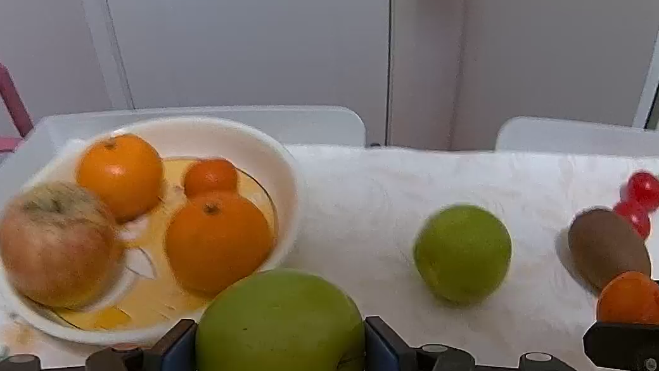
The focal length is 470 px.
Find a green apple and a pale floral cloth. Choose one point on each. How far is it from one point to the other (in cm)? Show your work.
Green apple: at (282, 338), depth ≈ 12.3 cm
Pale floral cloth: at (370, 198), depth ≈ 31.9 cm
Gap in the image plane ≈ 7.6 cm
Depth gap = 31.9 − 12.3 = 19.6 cm
Total distance = √(gap in the image plane² + depth gap²) = √(7.6² + 19.6²) = 21.0 cm
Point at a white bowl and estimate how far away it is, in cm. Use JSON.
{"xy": [247, 147], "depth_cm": 33.2}
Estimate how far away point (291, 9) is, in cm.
113.0
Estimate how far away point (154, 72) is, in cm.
129.8
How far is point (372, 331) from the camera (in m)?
0.13
